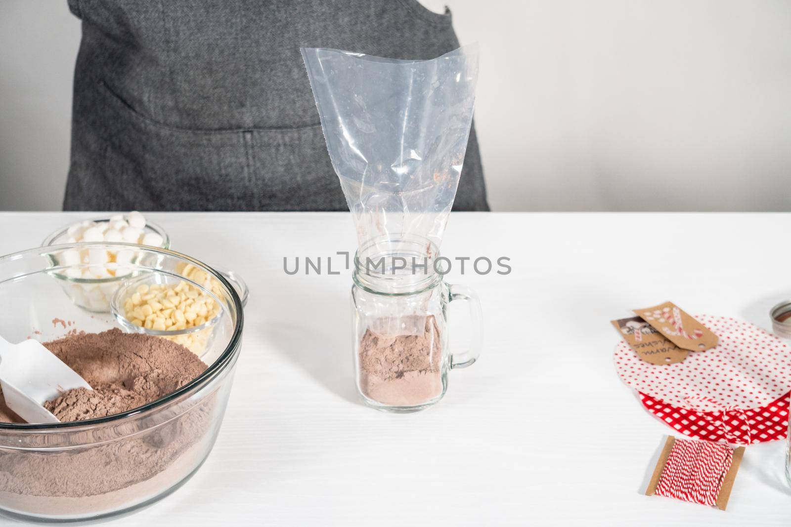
From the lens, the clear plastic bag @ (396, 136) is about 33.0 inches away.
The kraft paper gift tag @ (679, 327) lies at a distance from the clear plastic bag @ (396, 136) of about 13.3 inches.
Of the red and white twine @ (695, 471) and the small glass bowl @ (93, 287), the shallower in depth is the red and white twine.
In this image, the depth of the mason jar with handle @ (405, 325) is roughly 33.6 inches.
Going straight from the red and white twine @ (695, 471) to the small glass bowl @ (93, 287) covers 20.9 inches.
Between the surface at (48, 452) and the surface at (100, 264), the lens is nearest to the surface at (48, 452).
The estimated depth of the kraft paper gift tag @ (679, 327) from the camera is 38.9 inches.
Relative to the camera, the surface at (433, 298) sits at a depth of 33.6 inches.
